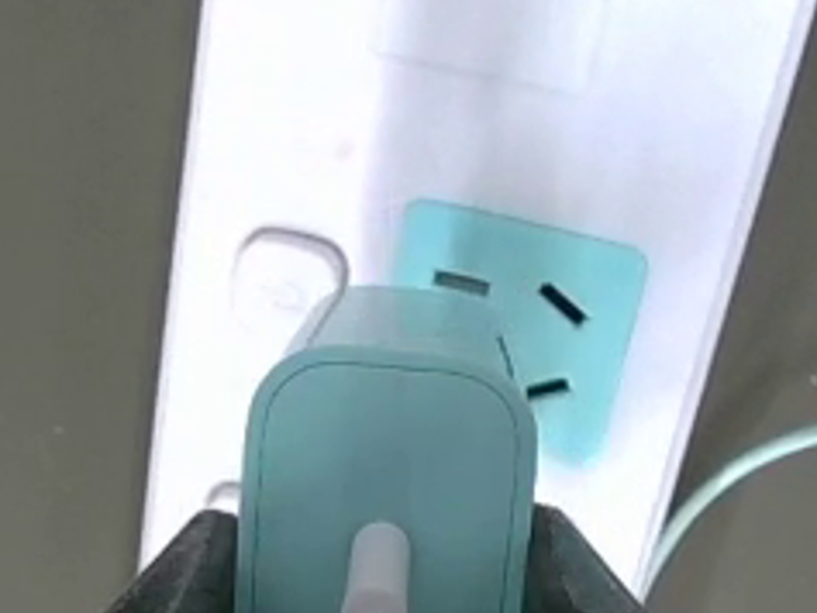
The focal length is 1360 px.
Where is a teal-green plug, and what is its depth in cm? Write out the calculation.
Position in the image: (398, 414)
Edge pixels: (242, 517), (524, 541)
Apparent size = sqrt((524 - 242)^2 + (541 - 517)^2) = 283 px
True size ≈ 2.7 cm
Depth = focal length * true size / apparent size = 1360 * 2.7 / 283 = 13.0 cm
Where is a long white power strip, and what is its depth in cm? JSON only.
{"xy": [498, 80], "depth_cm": 17.7}
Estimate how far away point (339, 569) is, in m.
0.129
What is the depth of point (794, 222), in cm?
20.8
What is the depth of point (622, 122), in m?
0.176
